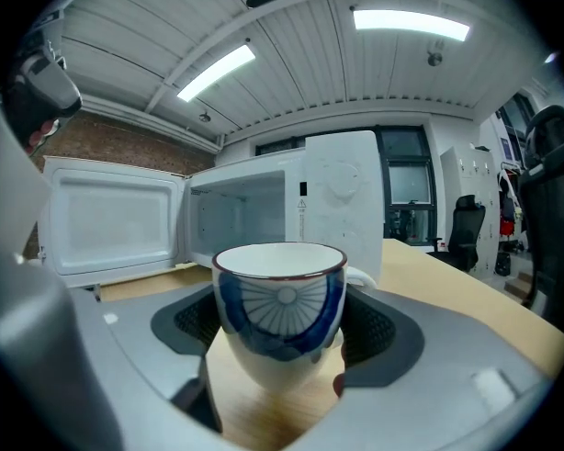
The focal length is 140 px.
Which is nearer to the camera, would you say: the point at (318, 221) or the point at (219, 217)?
The point at (318, 221).
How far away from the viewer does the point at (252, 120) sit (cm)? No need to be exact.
243 centimetres.
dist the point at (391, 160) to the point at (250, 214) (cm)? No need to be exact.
271 centimetres.
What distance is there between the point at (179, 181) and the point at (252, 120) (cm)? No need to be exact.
298 centimetres.
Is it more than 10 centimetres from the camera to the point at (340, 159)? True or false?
True.
